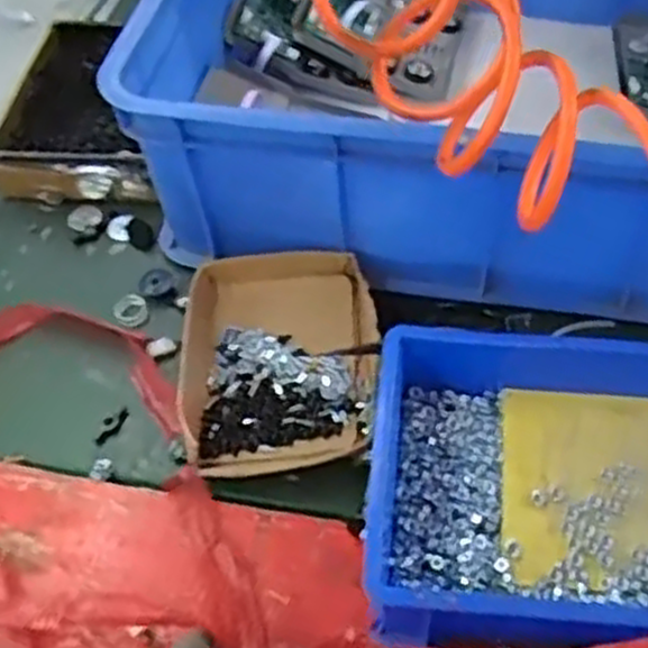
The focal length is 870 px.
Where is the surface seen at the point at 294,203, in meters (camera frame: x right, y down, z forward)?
(-0.023, -0.097, 0.698)

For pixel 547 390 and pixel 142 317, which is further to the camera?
pixel 142 317

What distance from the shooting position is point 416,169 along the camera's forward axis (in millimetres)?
628

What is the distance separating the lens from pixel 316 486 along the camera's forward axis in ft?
2.162

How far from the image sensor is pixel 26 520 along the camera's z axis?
655 millimetres

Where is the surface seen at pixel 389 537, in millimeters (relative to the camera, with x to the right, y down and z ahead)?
(46, 145, 620)

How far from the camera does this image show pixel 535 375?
0.650 meters

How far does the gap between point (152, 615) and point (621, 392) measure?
36.2cm

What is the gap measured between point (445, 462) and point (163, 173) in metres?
0.313

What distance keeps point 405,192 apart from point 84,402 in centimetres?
30.1

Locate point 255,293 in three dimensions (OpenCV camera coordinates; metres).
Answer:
(-0.056, -0.027, 0.735)

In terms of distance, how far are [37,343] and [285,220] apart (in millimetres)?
227

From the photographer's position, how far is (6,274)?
30.97 inches

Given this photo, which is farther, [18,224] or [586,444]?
[18,224]

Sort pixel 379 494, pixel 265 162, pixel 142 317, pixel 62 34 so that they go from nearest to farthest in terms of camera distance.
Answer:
1. pixel 379 494
2. pixel 265 162
3. pixel 142 317
4. pixel 62 34

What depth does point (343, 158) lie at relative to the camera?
0.629m

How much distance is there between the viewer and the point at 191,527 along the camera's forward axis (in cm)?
64.0

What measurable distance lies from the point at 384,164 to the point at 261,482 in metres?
0.249

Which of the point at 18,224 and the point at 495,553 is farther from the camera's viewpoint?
the point at 18,224

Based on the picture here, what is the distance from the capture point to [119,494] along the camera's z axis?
26.14 inches

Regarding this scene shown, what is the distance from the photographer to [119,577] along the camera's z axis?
631 millimetres

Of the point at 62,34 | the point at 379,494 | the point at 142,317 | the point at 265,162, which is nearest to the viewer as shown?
the point at 379,494

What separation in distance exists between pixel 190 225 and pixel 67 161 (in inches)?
5.41
